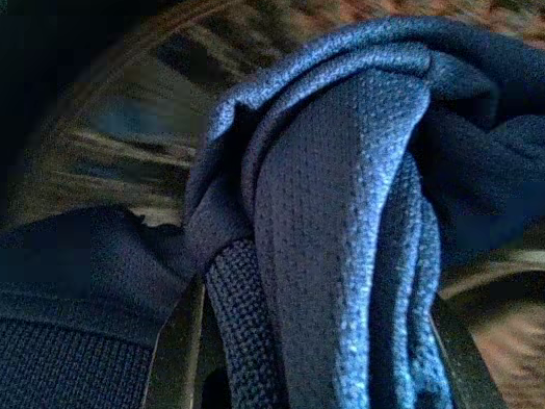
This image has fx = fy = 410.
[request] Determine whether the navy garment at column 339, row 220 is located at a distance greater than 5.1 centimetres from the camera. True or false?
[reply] True.
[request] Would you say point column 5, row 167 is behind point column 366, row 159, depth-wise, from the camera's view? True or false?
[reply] True.
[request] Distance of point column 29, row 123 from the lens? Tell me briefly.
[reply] The depth of point column 29, row 123 is 16.6 centimetres.
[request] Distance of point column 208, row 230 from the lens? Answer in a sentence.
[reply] In this image, the depth of point column 208, row 230 is roughly 9.0 centimetres.
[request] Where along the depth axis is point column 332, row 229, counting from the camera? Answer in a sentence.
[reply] Point column 332, row 229 has a depth from the camera of 6.7 centimetres.
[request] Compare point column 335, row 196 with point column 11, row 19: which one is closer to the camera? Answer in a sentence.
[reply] Between point column 335, row 196 and point column 11, row 19, the one more in the foreground is point column 335, row 196.
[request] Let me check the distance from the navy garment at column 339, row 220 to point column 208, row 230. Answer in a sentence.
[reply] The Euclidean distance from the navy garment at column 339, row 220 to point column 208, row 230 measures 3.5 centimetres.
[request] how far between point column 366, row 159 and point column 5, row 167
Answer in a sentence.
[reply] The distance separating point column 366, row 159 and point column 5, row 167 is roughly 17.1 centimetres.
